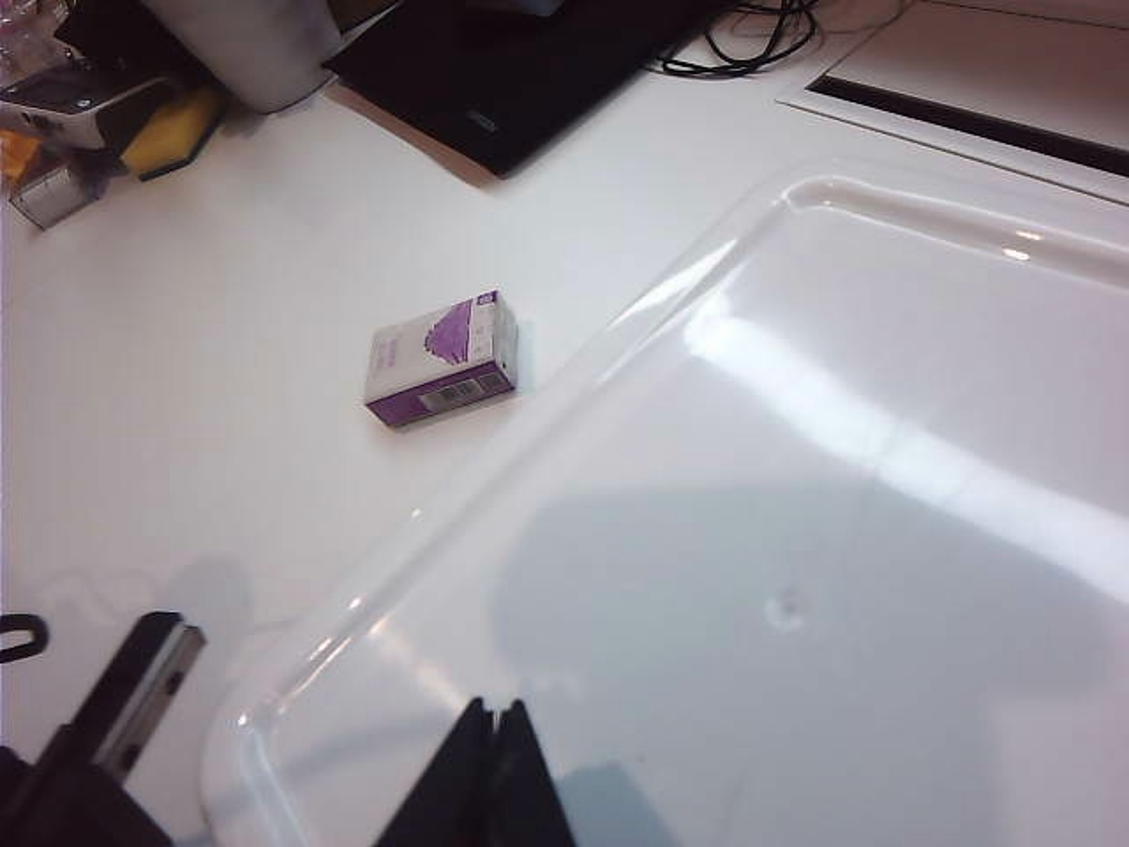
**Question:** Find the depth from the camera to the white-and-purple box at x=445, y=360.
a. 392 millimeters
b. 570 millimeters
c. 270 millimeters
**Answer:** a

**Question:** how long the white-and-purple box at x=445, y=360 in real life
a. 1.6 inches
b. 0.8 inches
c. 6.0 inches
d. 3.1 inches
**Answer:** d

